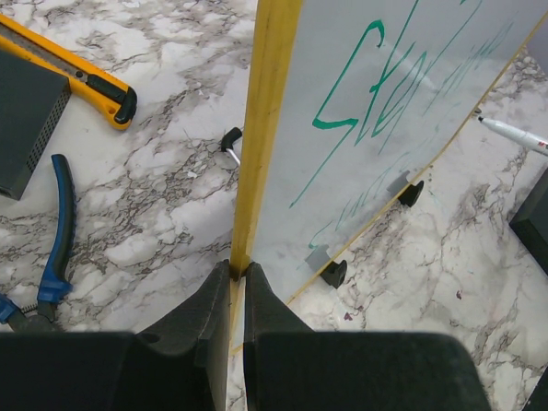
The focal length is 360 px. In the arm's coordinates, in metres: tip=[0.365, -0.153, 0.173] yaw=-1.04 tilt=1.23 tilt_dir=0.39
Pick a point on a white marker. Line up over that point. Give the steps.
White marker: at (528, 140)
Going straight down, the gripper lands at: (240, 271)
Error right in the image ~ 0.211 m
Error up in the image ~ 0.106 m
Image right, in the arm's axes = (cos(yaw), sin(yaw)) = (cos(-1.04), sin(-1.04)) = (0.506, -0.862)
Image up, in the arm's axes = (-sin(yaw), cos(yaw)) = (0.862, 0.506)
Move = error right * image right + error up * image up = 0.211 * (0.506, -0.862) + 0.106 * (0.862, 0.506) = (0.198, -0.128) m
Target = tip + move = (0.365, -0.153) + (0.198, -0.128) = (0.563, -0.281) m
Distance to move = sqrt(0.198**2 + (-0.128)**2) = 0.236 m
Lined up already (within 0.02 m)? 0.236 >= 0.02, so no
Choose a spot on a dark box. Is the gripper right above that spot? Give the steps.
Dark box: at (12, 101)
Going straight down, the gripper lands at: (240, 271)
Error right in the image ~ -0.134 m
Error up in the image ~ 0.140 m
Image right, in the arm's axes = (cos(yaw), sin(yaw)) = (cos(-1.04), sin(-1.04)) = (0.506, -0.862)
Image up, in the arm's axes = (-sin(yaw), cos(yaw)) = (0.862, 0.506)
Move = error right * image right + error up * image up = -0.134 * (0.506, -0.862) + 0.140 * (0.862, 0.506) = (0.053, 0.186) m
Target = tip + move = (0.365, -0.153) + (0.053, 0.186) = (0.418, 0.033) m
Distance to move = sqrt(0.053**2 + 0.186**2) = 0.193 m
Lined up (within 0.02 m)? 0.193 >= 0.02, so no
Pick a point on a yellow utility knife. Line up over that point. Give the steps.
Yellow utility knife: at (97, 87)
Going straight down, the gripper lands at: (240, 271)
Error right in the image ~ -0.081 m
Error up in the image ~ 0.170 m
Image right, in the arm's axes = (cos(yaw), sin(yaw)) = (cos(-1.04), sin(-1.04)) = (0.506, -0.862)
Image up, in the arm's axes = (-sin(yaw), cos(yaw)) = (0.862, 0.506)
Move = error right * image right + error up * image up = -0.081 * (0.506, -0.862) + 0.170 * (0.862, 0.506) = (0.106, 0.156) m
Target = tip + move = (0.365, -0.153) + (0.106, 0.156) = (0.471, 0.003) m
Distance to move = sqrt(0.106**2 + 0.156**2) = 0.189 m
Lined up already (within 0.02 m)? 0.189 >= 0.02, so no
